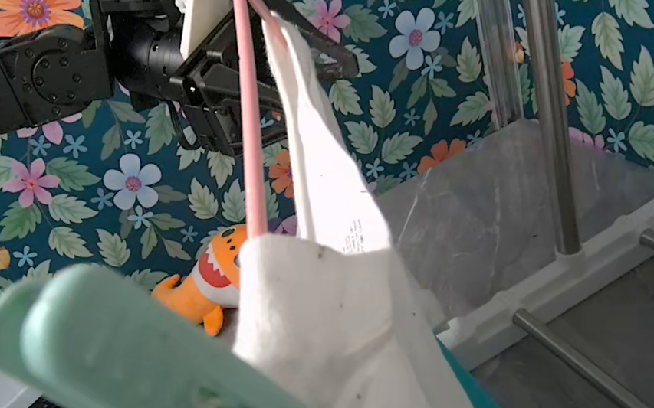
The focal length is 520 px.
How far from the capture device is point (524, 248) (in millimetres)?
673

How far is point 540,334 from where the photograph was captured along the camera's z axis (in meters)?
0.525

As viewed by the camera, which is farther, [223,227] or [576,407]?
[223,227]

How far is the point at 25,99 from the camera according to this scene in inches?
14.62

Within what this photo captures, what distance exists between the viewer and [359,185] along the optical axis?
0.445 ft

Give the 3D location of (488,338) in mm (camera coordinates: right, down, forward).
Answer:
(159, 129, 537)

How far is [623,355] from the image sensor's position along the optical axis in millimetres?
511

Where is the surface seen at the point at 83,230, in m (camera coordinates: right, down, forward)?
(-0.402, 0.041, 0.806)

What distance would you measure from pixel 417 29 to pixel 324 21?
0.516ft

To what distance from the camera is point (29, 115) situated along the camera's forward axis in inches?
14.84

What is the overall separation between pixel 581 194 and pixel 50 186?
0.761 m

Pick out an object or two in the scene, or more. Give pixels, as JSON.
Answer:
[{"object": "mint green clothespin", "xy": [146, 378]}]

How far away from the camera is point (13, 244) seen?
2.546ft

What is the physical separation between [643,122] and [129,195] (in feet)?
2.389

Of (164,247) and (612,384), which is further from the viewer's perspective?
(164,247)

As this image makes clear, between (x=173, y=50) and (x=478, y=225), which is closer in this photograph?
(x=173, y=50)

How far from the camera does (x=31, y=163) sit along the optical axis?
746mm

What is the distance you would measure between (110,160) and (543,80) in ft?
2.005
